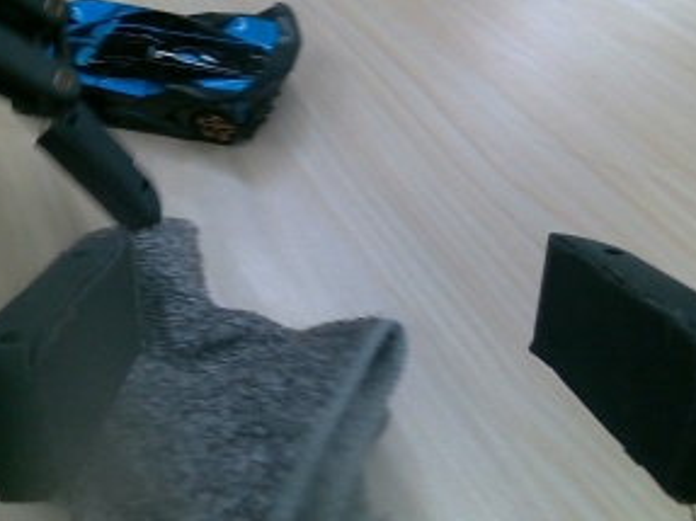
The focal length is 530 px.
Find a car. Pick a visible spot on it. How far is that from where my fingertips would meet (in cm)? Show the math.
Where the fingertips would meet: pixel (332, 260), depth ~ 11.2 cm
Car: pixel (183, 76), depth ~ 23.7 cm
Ahead = object depth - fingertip depth = 23.7 - 11.2 = 12.5 cm
Right of the fingertips ~ -5.7 cm
Down from the fingertips ~ -7.5 cm
Distance = sqrt(ahead**2 + right**2 + down**2) = sqrt(12.5**2 + (-5.7)**2 + (-7.5)**2) = 15.7 cm
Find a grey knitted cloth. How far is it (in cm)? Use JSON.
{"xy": [246, 418], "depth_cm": 11.3}
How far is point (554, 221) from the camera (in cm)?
22.3
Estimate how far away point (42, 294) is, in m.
0.07
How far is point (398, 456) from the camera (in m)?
0.17
